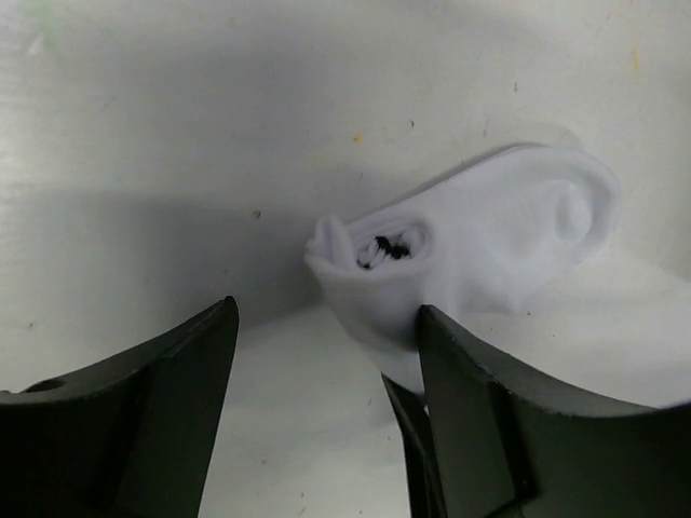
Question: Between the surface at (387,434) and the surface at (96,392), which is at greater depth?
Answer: the surface at (387,434)

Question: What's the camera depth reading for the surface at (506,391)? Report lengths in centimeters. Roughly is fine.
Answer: around 7 cm

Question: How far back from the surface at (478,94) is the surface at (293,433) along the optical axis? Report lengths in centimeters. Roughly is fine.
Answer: around 4 cm

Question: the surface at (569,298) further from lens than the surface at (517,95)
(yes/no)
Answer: yes

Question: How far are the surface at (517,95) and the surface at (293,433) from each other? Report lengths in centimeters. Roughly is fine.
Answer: around 18 cm

